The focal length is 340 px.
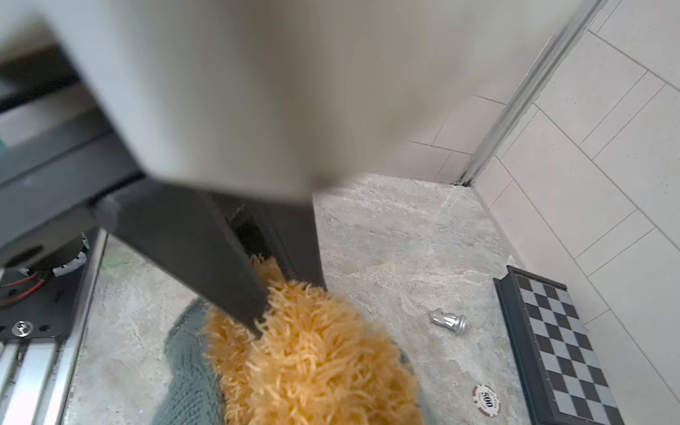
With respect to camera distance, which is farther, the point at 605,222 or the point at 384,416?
the point at 605,222

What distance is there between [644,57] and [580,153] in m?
0.15

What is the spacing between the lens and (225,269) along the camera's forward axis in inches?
3.14

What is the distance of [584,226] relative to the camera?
61.1cm

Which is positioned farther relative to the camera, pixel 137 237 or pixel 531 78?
pixel 531 78

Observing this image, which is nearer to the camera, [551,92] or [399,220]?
[399,220]

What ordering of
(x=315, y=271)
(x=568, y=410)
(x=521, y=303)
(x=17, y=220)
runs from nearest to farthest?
(x=17, y=220)
(x=315, y=271)
(x=568, y=410)
(x=521, y=303)

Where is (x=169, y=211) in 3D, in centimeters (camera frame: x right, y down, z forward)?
(-3.6, 0.0, 7.0)

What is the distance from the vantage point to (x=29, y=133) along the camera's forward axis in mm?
62

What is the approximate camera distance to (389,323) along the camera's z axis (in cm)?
47.4

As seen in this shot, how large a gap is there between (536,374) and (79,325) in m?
0.58

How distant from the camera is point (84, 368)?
318mm

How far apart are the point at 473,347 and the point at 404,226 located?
0.23 metres

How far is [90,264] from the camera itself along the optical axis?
391mm

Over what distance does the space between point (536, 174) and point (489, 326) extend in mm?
341

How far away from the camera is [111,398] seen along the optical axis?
307mm

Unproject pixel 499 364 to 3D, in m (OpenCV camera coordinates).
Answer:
(0.239, 0.214, 0.489)

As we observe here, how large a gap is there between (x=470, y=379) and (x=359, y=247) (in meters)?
0.24

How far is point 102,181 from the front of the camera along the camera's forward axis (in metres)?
0.07

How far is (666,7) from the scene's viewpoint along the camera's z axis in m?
0.56

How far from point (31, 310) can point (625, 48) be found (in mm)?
892

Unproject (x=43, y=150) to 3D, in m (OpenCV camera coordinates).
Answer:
(-0.054, -0.011, 0.062)

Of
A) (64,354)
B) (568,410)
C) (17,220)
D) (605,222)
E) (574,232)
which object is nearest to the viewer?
(17,220)
